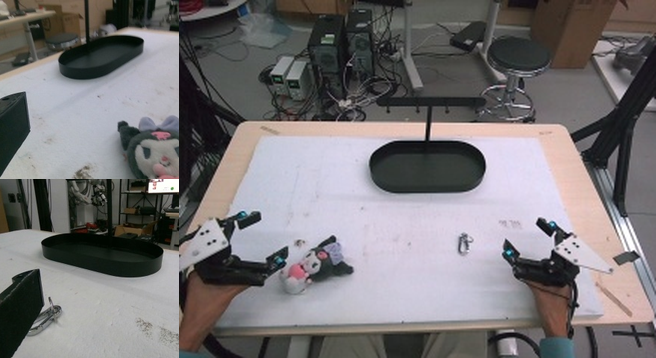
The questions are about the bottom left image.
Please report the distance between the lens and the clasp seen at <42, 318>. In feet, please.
0.6 ft or so.

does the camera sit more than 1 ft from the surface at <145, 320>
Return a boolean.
false

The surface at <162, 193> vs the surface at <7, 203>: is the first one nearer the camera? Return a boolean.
true

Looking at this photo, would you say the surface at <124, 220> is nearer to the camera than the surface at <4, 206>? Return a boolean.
false

